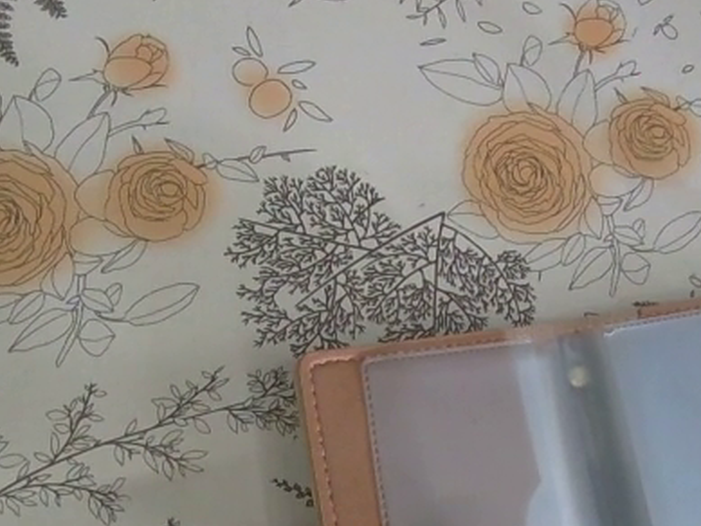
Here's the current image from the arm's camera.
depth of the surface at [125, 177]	19.6 cm.
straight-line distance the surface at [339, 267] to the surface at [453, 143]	5.1 cm.
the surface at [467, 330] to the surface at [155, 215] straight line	9.1 cm.
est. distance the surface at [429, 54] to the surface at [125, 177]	9.6 cm.
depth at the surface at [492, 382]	17.9 cm.
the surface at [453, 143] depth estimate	20.9 cm.
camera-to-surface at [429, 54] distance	21.6 cm.
